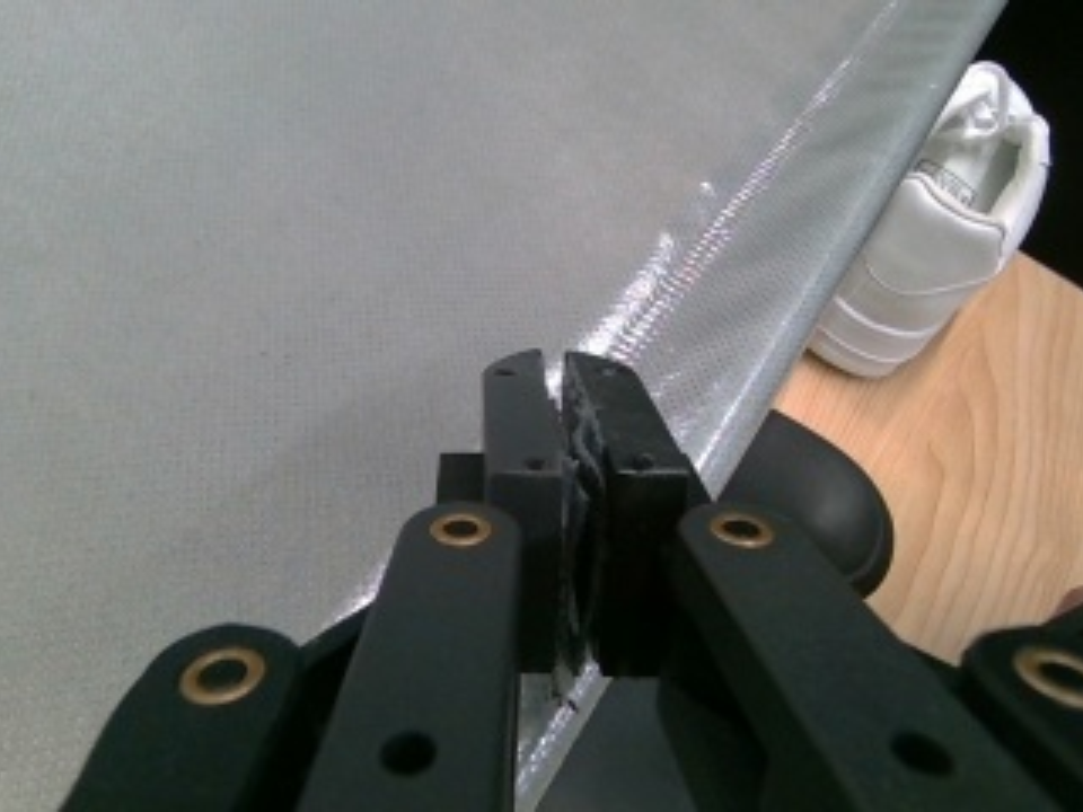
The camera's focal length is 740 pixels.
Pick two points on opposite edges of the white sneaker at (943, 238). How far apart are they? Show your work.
True size ≈ 17.8 cm
Opposite edges: (863, 374), (1028, 98)
Size in pixels = √((1028 - 863)² + (374 - 98)²) = 322 px
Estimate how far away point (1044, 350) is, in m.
0.439
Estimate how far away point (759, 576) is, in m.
0.065
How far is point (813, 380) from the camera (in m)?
0.390
